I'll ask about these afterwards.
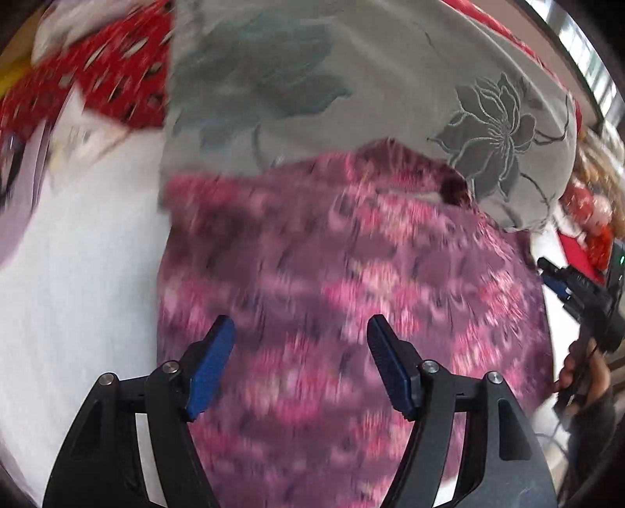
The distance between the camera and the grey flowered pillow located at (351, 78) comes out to 15.5 centimeters.
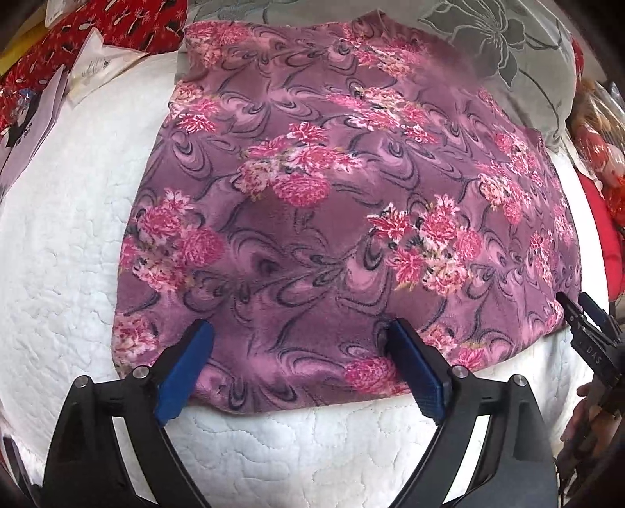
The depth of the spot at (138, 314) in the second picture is 10.0 centimeters.
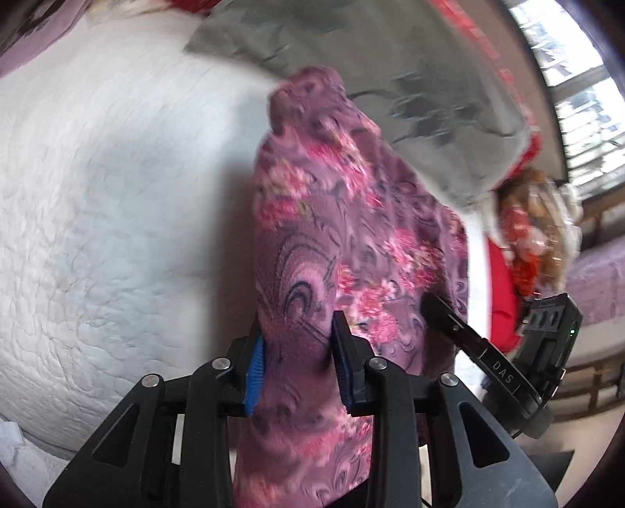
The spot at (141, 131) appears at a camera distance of 14.1 centimeters.
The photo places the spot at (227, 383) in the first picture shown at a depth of 13.7 centimeters.
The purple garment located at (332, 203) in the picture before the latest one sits 11.5 centimeters from the camera.
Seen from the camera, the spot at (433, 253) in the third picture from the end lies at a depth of 19.8 centimeters.
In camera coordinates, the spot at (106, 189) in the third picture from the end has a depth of 22.2 centimeters.
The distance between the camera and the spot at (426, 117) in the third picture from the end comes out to 17.2 centimeters.
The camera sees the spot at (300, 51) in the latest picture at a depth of 20.9 centimeters.
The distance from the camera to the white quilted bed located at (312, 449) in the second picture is 9.6 centimeters.
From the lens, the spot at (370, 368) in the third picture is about 7.0 centimeters away.
